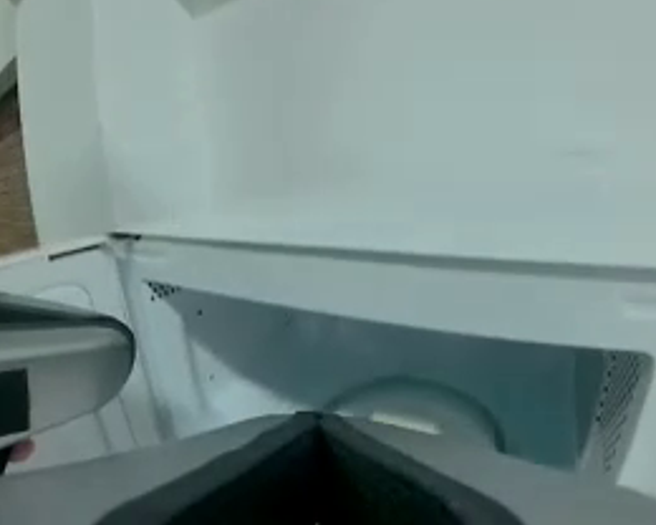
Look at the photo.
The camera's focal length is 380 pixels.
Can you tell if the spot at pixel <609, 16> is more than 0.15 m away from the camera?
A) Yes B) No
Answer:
A
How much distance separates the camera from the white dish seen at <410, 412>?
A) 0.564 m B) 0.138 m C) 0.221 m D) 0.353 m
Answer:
D
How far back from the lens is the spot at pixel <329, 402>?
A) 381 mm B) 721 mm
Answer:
A
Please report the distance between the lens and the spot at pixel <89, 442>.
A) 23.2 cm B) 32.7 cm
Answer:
A
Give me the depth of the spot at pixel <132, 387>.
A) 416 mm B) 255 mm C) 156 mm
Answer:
B
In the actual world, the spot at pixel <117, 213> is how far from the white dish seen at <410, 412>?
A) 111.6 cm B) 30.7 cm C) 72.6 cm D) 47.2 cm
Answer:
D
